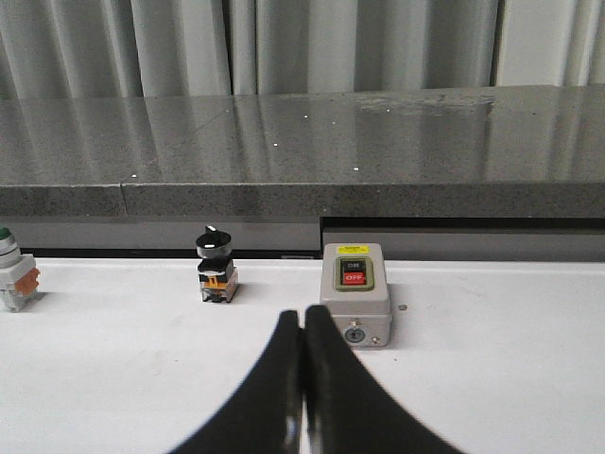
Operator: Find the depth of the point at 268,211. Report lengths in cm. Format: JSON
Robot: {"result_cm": 51.2}
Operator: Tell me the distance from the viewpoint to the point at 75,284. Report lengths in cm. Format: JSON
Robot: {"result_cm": 51.2}
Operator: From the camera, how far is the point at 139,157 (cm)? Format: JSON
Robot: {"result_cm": 61.8}
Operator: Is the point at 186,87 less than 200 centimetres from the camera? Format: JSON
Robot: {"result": true}
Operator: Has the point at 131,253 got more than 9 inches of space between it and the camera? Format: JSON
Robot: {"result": true}
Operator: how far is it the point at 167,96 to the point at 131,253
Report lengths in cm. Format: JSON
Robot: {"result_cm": 62.1}
